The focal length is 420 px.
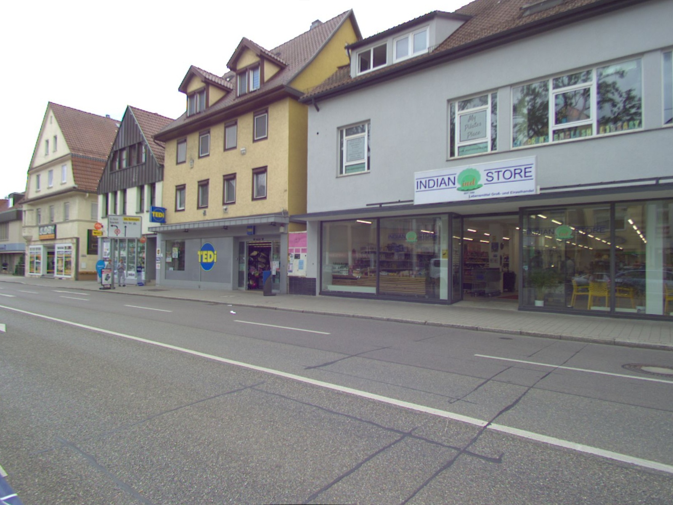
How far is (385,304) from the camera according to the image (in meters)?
14.0

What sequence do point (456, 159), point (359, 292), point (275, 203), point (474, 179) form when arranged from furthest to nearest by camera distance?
point (275, 203), point (359, 292), point (456, 159), point (474, 179)

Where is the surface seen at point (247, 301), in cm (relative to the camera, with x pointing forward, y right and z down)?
(1582, -340, 182)

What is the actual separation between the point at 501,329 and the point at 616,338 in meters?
2.05

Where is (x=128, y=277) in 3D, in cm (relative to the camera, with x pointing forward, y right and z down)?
(2699, -1381, 161)

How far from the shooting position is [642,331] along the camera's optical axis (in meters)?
9.18

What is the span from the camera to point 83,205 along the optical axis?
32.4m

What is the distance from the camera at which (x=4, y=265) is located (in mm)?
49331

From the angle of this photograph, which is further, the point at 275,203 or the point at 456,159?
the point at 275,203

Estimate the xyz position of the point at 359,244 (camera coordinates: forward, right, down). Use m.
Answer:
(19.47, 1.05, -0.37)

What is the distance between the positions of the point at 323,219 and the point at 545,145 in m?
7.97

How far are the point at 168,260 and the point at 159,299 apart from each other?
6.80 m

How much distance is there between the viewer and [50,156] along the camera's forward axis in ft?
118

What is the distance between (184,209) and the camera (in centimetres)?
2330

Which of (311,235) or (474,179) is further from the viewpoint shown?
(311,235)

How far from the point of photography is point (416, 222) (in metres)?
17.0

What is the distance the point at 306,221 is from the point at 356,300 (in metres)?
3.91

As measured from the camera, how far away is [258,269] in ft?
83.0

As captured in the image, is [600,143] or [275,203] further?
[275,203]

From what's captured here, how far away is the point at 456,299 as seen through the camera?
50.0 feet

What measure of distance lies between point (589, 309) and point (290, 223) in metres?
11.2

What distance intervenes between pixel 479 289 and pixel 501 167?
625 cm

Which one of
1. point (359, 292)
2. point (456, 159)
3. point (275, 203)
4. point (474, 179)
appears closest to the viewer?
point (474, 179)
